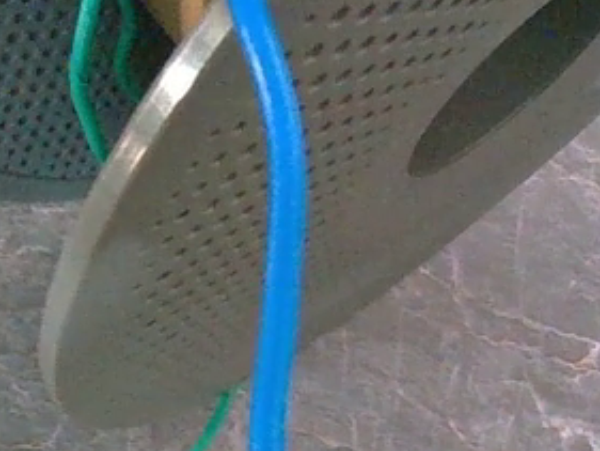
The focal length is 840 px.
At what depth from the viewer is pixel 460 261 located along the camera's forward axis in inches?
10.40

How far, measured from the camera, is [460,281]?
0.856ft

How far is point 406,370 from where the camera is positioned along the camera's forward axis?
9.51 inches

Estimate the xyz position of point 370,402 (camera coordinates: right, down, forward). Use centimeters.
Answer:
(2.0, 5.0, 23.3)

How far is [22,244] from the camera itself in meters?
0.22

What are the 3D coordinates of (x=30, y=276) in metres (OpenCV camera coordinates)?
(-0.070, 0.014, 0.220)

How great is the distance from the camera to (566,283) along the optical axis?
27.4cm

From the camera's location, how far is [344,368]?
0.24m

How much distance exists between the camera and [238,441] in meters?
0.22

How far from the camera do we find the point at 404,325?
248 millimetres

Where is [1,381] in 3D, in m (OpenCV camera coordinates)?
(-0.074, 0.039, 0.206)

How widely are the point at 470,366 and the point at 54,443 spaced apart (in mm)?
121

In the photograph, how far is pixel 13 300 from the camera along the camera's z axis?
8.51 inches
